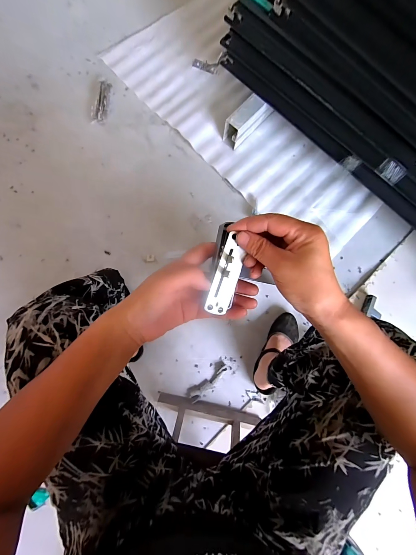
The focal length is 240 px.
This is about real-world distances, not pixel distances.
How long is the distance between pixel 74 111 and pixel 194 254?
94.1 cm

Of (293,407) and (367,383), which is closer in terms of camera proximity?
(367,383)

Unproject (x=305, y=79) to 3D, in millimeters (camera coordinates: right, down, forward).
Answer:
(275, -556, 687)

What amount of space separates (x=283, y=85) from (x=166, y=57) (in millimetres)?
522

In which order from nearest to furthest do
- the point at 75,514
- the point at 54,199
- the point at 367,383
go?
the point at 367,383
the point at 75,514
the point at 54,199

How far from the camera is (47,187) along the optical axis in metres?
0.840

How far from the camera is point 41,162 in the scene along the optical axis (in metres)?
0.848

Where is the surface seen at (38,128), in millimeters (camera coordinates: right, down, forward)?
(-603, -529, 868)

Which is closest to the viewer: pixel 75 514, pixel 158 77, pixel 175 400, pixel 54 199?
pixel 75 514

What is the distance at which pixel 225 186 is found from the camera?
86.3 cm

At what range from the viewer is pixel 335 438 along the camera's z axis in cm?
31.6

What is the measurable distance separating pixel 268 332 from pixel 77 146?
0.911 meters

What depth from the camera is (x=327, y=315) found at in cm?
23.0

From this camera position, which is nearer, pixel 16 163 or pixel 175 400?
pixel 175 400

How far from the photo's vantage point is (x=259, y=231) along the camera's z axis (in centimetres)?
25.3

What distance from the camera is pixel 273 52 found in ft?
2.246

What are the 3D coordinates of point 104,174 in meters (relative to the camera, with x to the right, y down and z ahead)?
(-0.359, -0.358, 0.848)

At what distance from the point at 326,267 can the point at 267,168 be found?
2.544ft

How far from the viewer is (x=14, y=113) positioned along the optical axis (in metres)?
0.864

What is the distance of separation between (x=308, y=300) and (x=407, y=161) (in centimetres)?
64.2

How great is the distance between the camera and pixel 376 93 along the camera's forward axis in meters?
0.605

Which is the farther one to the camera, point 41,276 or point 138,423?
point 41,276

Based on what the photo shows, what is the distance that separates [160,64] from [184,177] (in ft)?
1.605
